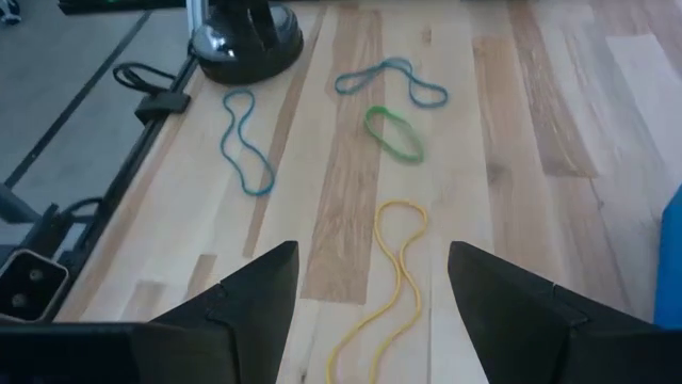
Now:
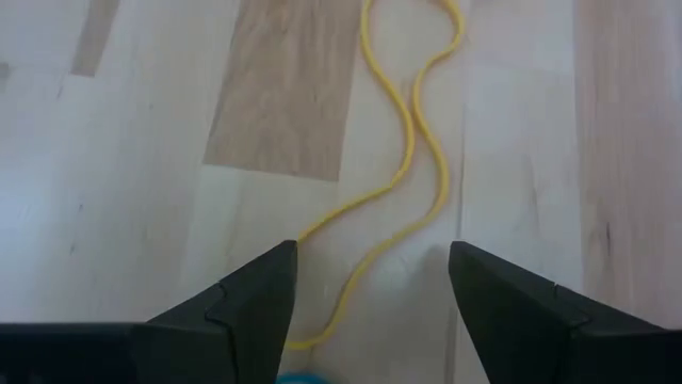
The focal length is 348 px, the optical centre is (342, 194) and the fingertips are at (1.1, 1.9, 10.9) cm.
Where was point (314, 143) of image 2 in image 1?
[353, 285]
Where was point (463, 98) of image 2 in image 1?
[427, 256]
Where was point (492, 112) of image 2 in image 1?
[444, 263]
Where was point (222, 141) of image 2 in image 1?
[309, 286]
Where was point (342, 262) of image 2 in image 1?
[368, 351]
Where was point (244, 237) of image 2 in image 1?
[319, 337]
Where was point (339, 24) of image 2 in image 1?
[364, 223]
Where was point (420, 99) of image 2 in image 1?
[403, 259]
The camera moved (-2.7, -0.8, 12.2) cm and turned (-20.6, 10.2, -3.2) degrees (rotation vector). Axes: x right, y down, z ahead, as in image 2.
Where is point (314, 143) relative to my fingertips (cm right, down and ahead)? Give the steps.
In image 1: (353, 285)
Lens distortion: small
With the camera's turn undone = (353, 285) rotated by (20.6, -10.2, 3.2) degrees = (289, 156)
Shift in x = 289 − 314 = -25 px
Pixels from centre = 289 − 342 = -53 px
Depth = (focal length × move right − pixels from centre × move ahead) ÷ shift = (348 × (-2.7) − (-53) × 12.2) ÷ (-25) = (-939.6 − (-646.6)) ÷ (-25) = -293 ÷ (-25) = 11.7 cm
Right of the camera = (x − centre x) × depth ÷ focal length = (314 − 342) × 11.7 ÷ 348 = -0.9 cm
Down from the camera = (y − centre y) × depth ÷ focal length = (143 − 194) × 11.7 ÷ 348 = -1.7 cm
Offset = (right, down, depth) − fingertips = (-0.9, -1.7, 11.7) − (1.1, 1.9, 10.9) = (-2.0, -3.6, 0.8) cm
Between the fingers? no
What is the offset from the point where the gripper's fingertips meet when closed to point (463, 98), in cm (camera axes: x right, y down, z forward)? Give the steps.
In image 1: (427, 256)
Lens distortion: small
With the camera's turn undone = (427, 256) rotated by (20.6, -10.2, 3.2) degrees = (363, 132)
Shift in x = 363 − 463 = -100 px
Pixels from centre = 363 − 342 = 21 px
Depth = (focal length × move right − pixels from centre × move ahead) ÷ shift = (348 × (-2.7) − 21 × 12.2) ÷ (-100) = (-939.6 − 256.2) ÷ (-100) = -1195.8 ÷ (-100) = 12.0 cm
Right of the camera = (x − centre x) × depth ÷ focal length = (463 − 342) × 12.0 ÷ 348 = 4.2 cm
Down from the camera = (y − centre y) × depth ÷ focal length = (98 − 194) × 12.0 ÷ 348 = -3.3 cm
Offset = (right, down, depth) − fingertips = (4.2, -3.3, 12.0) − (1.1, 1.9, 10.9) = (3.1, -5.2, 1.1) cm
Between the fingers? no
